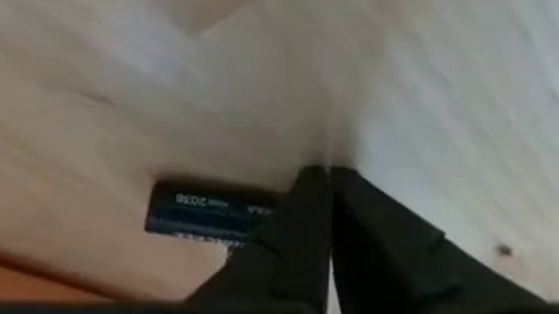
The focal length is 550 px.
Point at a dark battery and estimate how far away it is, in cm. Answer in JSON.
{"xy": [212, 210], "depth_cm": 10.6}
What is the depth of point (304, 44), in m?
0.079
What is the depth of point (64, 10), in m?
0.076
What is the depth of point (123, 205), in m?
0.112
